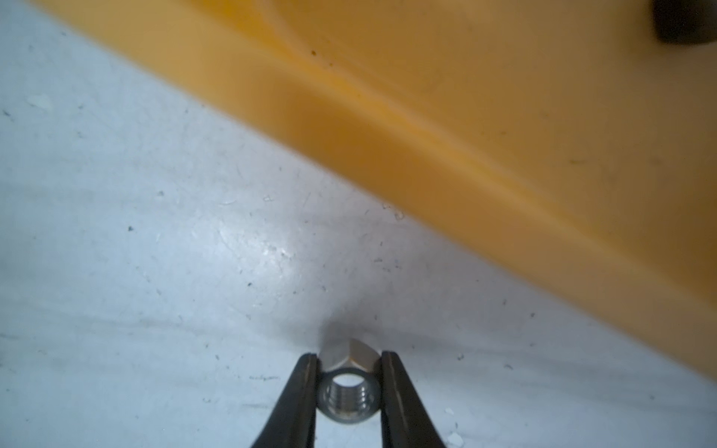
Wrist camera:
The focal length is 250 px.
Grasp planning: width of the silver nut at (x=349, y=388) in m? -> 0.019 m
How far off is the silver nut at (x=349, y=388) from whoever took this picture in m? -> 0.089 m
